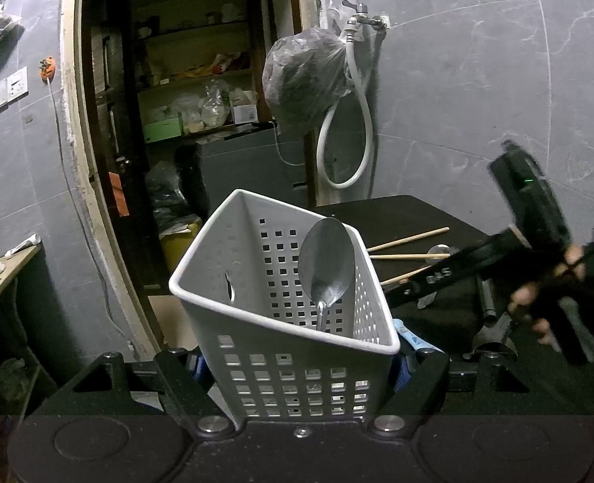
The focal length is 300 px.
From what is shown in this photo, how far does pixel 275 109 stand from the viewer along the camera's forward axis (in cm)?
72.5

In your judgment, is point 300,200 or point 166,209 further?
point 166,209

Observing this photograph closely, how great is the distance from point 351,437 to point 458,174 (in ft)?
2.026

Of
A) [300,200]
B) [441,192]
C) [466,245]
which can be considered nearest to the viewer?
[466,245]

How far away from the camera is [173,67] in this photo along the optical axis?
1657 millimetres

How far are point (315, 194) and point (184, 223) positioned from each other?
37.81 inches

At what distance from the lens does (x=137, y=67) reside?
1.546m

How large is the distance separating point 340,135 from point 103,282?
87.8cm

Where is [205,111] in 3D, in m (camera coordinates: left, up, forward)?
(0.626, 0.904, 1.864)

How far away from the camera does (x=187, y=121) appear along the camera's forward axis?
1.840m

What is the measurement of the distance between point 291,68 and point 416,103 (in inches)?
11.85

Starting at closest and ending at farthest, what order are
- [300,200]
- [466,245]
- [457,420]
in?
[457,420] → [466,245] → [300,200]

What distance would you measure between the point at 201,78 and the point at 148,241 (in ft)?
3.712

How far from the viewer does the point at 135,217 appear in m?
1.516

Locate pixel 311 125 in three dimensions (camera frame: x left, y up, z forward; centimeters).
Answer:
(-3.7, 30.8, 75.9)

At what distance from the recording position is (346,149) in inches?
34.77

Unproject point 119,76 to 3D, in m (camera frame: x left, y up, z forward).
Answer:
(0.926, 0.887, 1.196)

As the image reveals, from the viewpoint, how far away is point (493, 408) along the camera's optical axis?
56 millimetres

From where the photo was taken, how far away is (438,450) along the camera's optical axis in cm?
4.6

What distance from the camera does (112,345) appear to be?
2.971 feet

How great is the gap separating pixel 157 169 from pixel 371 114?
4.613 ft

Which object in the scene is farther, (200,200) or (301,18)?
(200,200)

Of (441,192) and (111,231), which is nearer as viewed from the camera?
(441,192)
